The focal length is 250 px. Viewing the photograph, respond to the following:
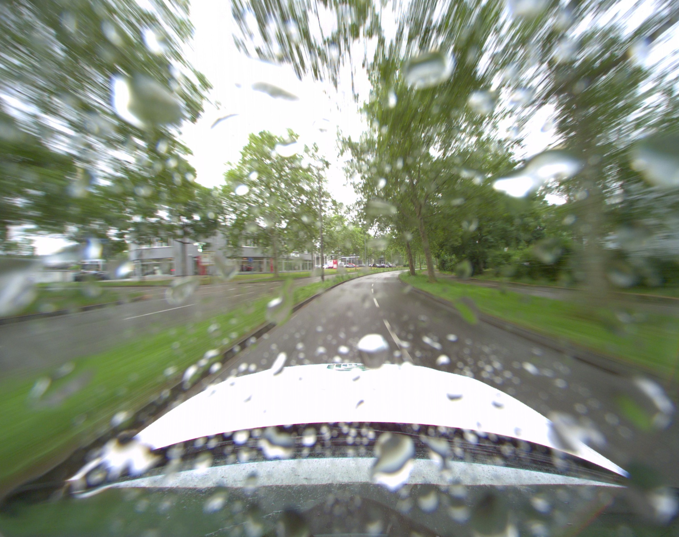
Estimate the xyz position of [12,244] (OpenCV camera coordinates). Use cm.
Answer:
(-4140, -276, 3176)

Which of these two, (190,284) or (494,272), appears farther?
(494,272)

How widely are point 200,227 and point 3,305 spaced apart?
18.2 m

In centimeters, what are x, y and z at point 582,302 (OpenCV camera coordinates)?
(584, 87, 622)

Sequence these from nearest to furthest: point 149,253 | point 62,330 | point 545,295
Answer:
1. point 62,330
2. point 545,295
3. point 149,253

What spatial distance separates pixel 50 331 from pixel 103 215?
29948 mm

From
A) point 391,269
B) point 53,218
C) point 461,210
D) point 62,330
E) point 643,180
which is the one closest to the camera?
point 62,330

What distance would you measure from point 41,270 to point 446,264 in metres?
61.3

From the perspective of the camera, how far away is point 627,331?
4.58 meters

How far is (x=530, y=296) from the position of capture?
10.4 meters

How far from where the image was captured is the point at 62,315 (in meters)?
7.94

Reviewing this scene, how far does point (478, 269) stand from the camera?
29.4 meters

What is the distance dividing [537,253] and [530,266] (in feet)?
9.25

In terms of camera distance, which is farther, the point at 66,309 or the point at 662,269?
the point at 662,269

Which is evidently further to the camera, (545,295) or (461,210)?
(461,210)

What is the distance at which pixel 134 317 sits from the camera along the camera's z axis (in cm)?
779

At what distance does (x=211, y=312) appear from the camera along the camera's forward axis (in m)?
6.40

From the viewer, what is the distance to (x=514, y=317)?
6643mm

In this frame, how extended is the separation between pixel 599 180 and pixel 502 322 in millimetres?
4033

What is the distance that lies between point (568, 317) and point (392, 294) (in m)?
9.09

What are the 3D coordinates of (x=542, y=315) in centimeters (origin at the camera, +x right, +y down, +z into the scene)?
(486, 118, 622)

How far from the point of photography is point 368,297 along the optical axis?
503 inches

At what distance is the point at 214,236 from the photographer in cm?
3407
